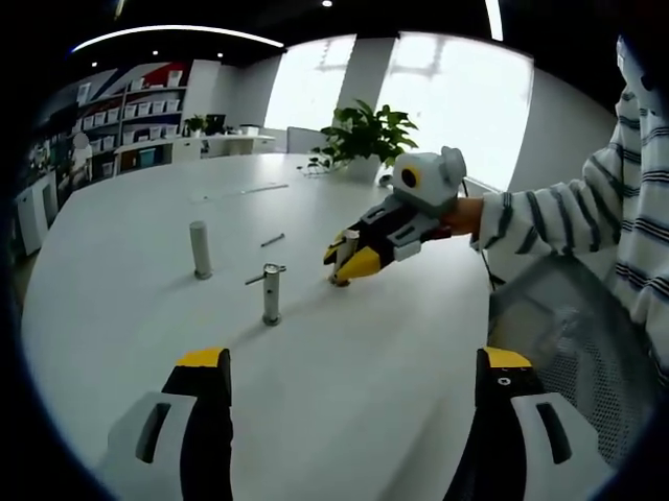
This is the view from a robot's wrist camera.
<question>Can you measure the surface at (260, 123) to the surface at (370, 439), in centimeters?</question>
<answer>about 494.2 centimeters</answer>
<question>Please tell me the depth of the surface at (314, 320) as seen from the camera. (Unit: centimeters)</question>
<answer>about 21.5 centimeters</answer>
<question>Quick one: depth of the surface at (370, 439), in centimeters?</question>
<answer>about 12.1 centimeters</answer>
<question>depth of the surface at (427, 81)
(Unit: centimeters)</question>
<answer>about 191.1 centimeters</answer>
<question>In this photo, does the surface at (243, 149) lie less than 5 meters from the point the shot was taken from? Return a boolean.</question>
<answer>true</answer>
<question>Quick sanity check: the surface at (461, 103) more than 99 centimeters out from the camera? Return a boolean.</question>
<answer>true</answer>
